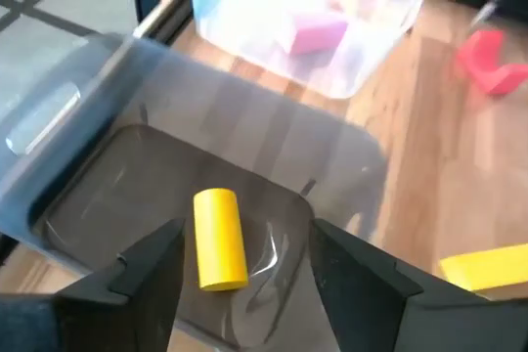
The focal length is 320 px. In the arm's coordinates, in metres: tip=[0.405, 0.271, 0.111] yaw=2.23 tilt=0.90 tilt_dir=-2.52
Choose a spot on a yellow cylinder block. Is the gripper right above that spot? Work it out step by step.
Yellow cylinder block: pixel (220, 240)
Spot straight below the gripper: (231, 297)
Offset right in the image ≈ -0.009 m
Offset up in the image ≈ 0.028 m
Image right, in the arm's axes = (cos(yaw), sin(yaw)) = (cos(2.23), sin(2.23)) = (-0.612, 0.790)
Image up, in the arm's axes = (-sin(yaw), cos(yaw)) = (-0.790, -0.612)
Move = offset right * image right + offset up * image up = -0.009 * (-0.612, 0.790) + 0.028 * (-0.790, -0.612) = (-0.017, -0.024) m
New position = tip + move = (0.405, 0.271) + (-0.017, -0.024) = (0.388, 0.247) m
Length of the move = sqrt((-0.017)^2 + (-0.024)^2) = 0.029 m
Lined up (within 0.02 m)? 0.029 >= 0.02, so no
